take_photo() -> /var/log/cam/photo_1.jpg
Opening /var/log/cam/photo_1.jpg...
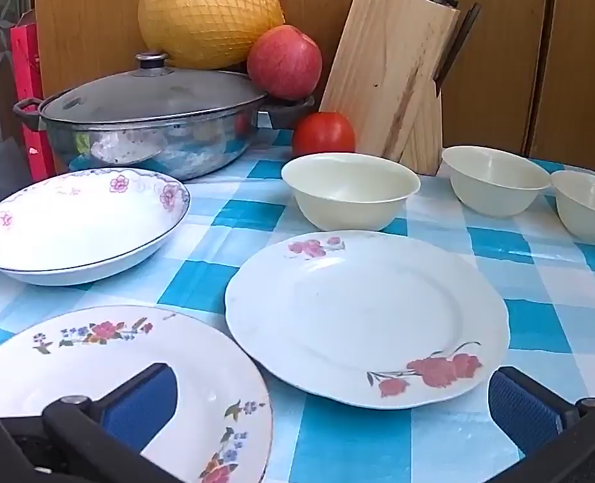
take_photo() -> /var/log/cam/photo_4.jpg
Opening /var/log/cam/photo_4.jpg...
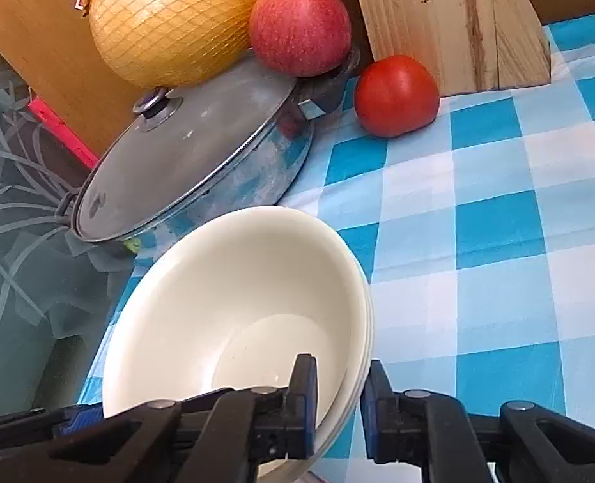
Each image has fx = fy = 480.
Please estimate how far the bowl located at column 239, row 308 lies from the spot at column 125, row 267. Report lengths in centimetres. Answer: 78.0 cm
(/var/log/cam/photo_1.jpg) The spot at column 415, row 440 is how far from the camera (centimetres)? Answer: 21.5 cm
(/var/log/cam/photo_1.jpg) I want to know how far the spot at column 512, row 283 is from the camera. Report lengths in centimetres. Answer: 34.0 cm
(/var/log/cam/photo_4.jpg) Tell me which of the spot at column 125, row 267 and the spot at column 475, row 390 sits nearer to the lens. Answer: The spot at column 475, row 390
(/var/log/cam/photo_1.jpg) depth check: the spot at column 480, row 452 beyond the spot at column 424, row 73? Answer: No
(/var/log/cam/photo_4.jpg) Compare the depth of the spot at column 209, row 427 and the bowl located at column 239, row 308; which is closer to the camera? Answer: The spot at column 209, row 427
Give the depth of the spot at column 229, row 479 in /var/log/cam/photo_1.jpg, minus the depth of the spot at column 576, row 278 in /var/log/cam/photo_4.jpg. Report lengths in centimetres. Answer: -4.7 cm
